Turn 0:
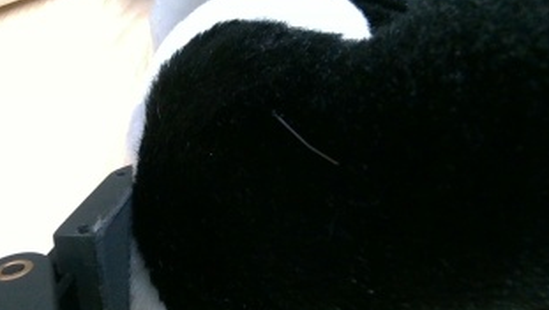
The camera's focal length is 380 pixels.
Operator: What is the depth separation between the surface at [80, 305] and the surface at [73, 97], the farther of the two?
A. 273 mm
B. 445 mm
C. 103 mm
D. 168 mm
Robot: D
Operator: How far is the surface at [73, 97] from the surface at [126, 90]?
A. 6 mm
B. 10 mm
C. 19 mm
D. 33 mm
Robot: D
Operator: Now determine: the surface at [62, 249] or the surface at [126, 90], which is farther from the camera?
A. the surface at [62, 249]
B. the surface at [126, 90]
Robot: B
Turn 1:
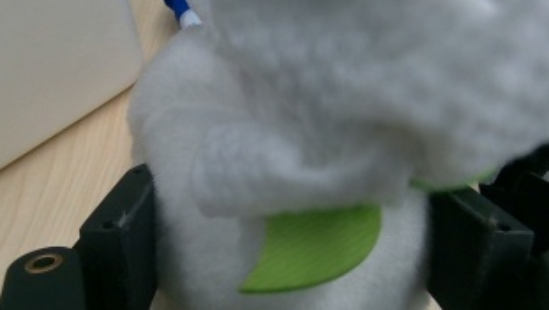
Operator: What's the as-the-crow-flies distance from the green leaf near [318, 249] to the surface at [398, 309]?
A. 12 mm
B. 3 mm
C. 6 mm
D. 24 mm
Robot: D
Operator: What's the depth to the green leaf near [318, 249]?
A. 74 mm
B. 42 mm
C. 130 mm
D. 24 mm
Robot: A
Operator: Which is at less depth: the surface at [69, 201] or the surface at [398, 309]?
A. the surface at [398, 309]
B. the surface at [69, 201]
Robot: A
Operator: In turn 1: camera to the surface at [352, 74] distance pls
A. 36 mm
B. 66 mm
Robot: B
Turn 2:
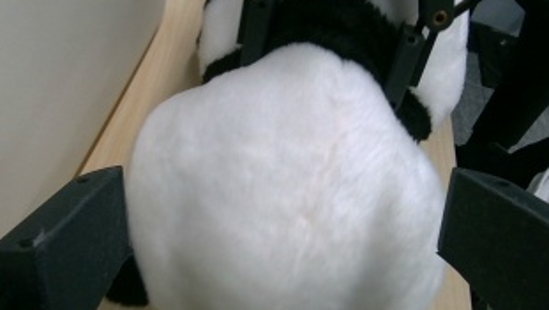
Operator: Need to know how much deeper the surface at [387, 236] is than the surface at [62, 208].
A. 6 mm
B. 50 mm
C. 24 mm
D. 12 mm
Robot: B
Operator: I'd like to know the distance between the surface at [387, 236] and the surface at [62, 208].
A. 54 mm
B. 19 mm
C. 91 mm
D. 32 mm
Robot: C
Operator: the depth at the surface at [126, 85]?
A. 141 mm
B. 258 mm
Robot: B
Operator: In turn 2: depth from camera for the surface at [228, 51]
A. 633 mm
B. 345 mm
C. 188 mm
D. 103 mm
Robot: C
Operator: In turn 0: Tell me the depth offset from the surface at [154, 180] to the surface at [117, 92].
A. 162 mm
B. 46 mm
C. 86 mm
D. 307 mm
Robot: A
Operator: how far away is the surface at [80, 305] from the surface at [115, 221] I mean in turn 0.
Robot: 18 mm
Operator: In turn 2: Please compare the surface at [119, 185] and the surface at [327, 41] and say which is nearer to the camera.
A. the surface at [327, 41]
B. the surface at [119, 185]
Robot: B
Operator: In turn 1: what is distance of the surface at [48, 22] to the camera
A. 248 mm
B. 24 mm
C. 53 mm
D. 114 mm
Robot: A
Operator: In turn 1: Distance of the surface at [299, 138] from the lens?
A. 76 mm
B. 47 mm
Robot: A
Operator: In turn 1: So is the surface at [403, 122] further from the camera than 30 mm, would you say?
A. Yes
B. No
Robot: A
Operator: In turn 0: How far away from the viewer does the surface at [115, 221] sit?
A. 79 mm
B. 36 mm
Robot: A
